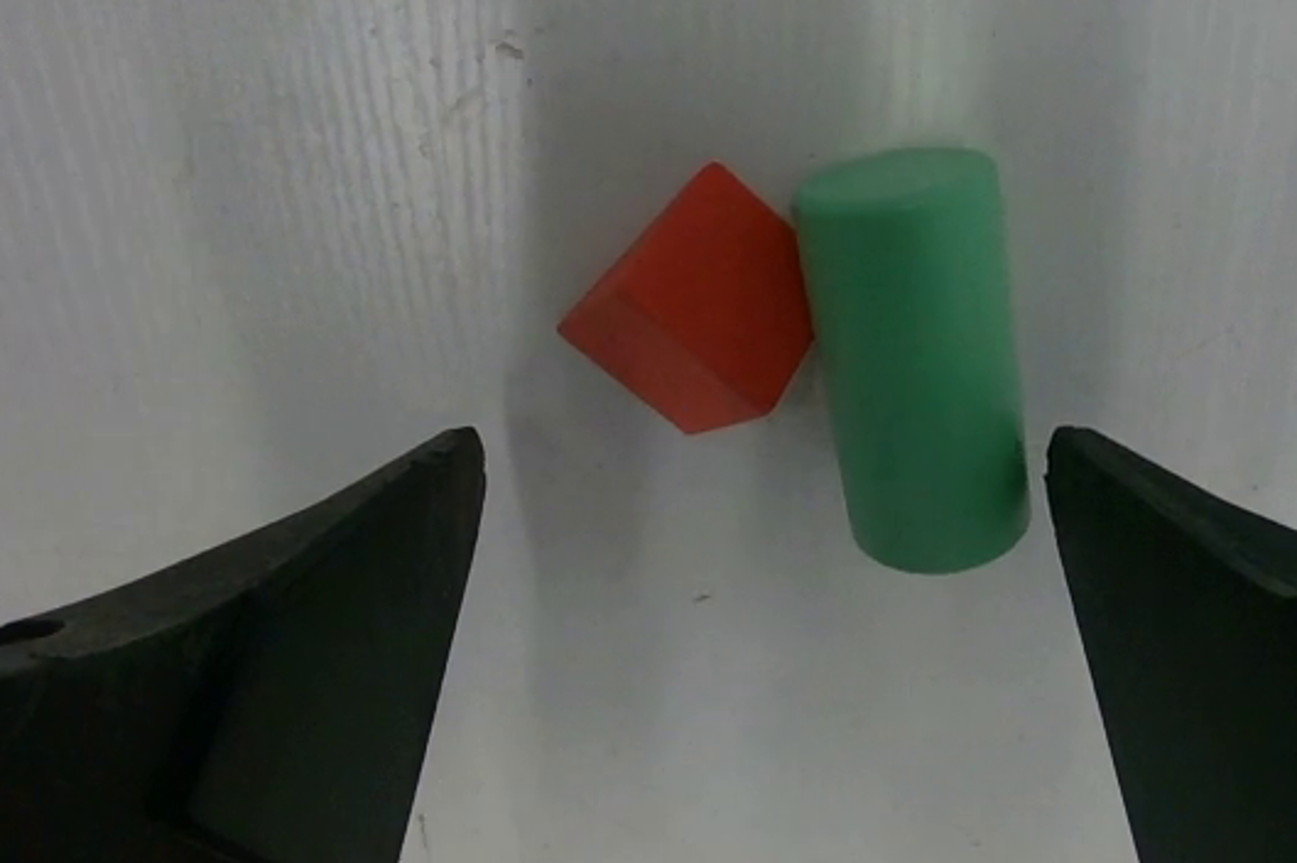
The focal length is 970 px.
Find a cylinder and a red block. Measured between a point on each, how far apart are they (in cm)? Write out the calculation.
Cylinder: pixel (898, 226), depth ≈ 12.6 cm
Red block: pixel (697, 317), depth ≈ 14.1 cm
Offset across the image ≈ 3.0 cm
Depth offset = 14.1 - 12.6 = 1.5 cm
Total distance = sqrt(offset across the image^2 + depth offset^2) = sqrt(3.0^2 + 1.5^2) = 3.4 cm
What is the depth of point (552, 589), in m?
0.17
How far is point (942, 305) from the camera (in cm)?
13.1
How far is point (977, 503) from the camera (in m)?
0.14
